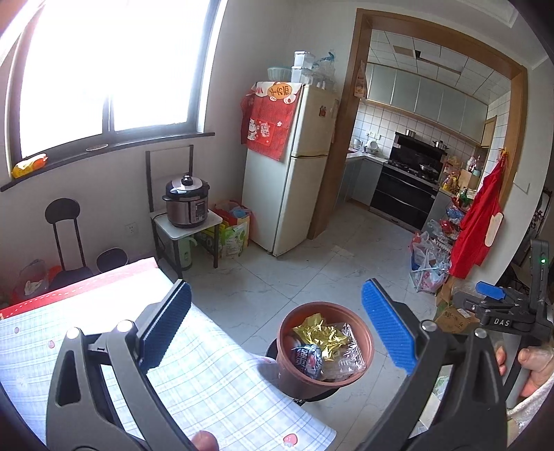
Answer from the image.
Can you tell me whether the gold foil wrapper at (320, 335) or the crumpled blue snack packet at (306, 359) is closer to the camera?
The crumpled blue snack packet.

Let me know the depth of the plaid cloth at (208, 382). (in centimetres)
30.2 cm.

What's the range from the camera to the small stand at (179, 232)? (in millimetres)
1185 mm.

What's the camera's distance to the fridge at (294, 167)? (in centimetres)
142.3 cm.

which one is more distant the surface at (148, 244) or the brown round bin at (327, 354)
The surface at (148, 244).

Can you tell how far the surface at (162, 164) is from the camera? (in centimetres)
126.0 cm.

